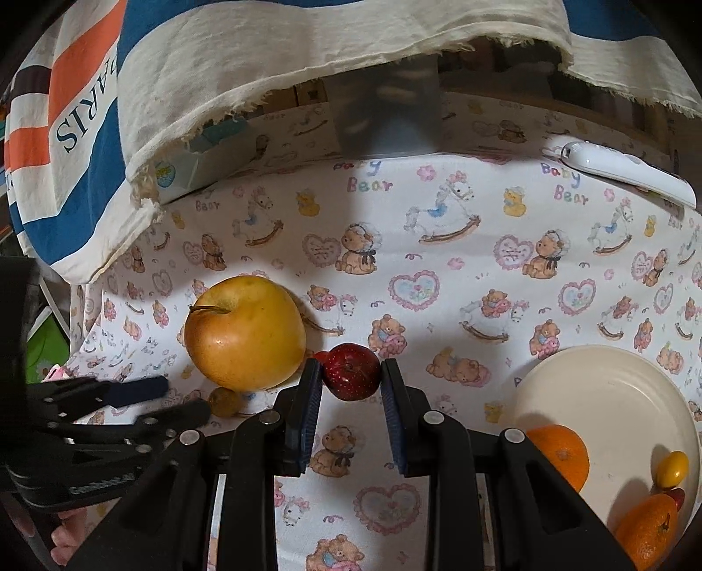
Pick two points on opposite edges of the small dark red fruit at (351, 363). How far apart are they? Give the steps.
Real span ≈ 2.6 cm
Opposite edges: (351, 343), (351, 400)
Span in pixels = 400 - 343 = 57 px
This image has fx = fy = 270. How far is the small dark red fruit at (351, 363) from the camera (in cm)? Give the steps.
Depth = focal length × real span / span in pixels = 270 × 2.6 / 57 = 12.3 cm
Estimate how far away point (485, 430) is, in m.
0.142
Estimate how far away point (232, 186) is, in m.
0.178
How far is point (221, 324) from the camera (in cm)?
15.7
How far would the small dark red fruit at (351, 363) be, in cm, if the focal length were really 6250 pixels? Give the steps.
Depth = focal length × real span / span in pixels = 6250 × 2.6 / 57 = 285.1 cm
